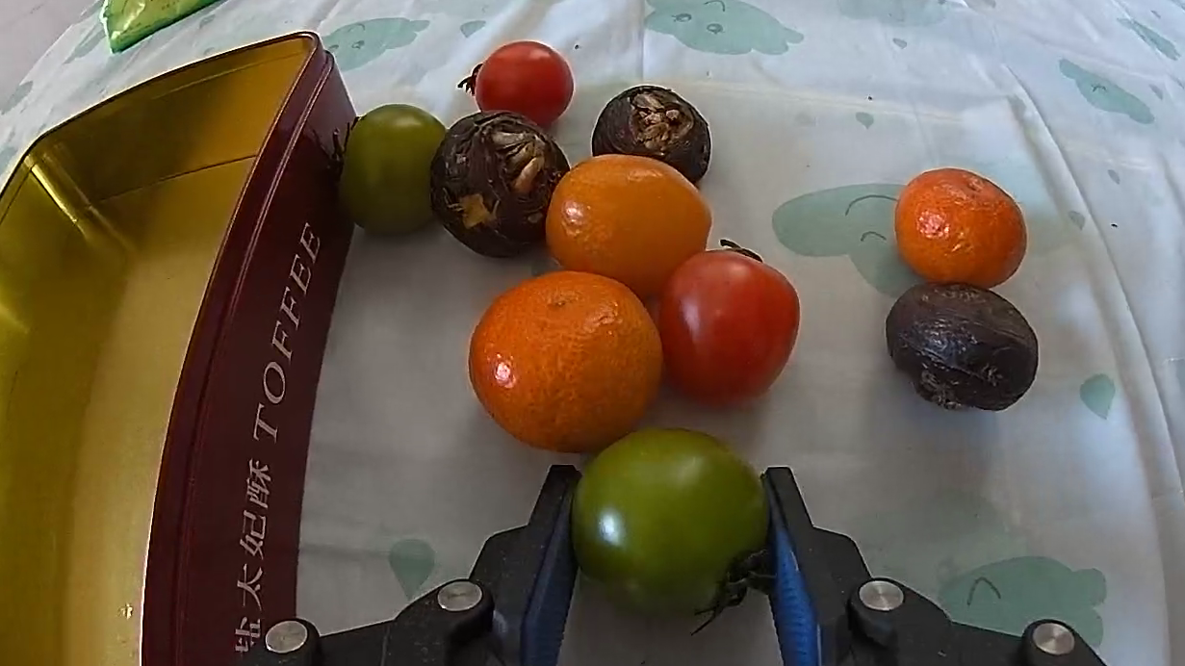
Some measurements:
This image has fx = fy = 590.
For my lab report, what is the width of the red tomato located at (726, 315)? [meters] Return JSON. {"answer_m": 0.030}
Estimate the camera's range to the red tomato located at (726, 315). [meters] Return JSON. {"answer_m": 0.122}
What's the spatial distance between the green tomato located at (667, 505) and the red tomato located at (726, 315)? [meters] Return JSON. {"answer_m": 0.044}
Compute the depth of the green tomato located at (667, 505) in camera coordinates. [meters] Return JSON. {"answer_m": 0.094}
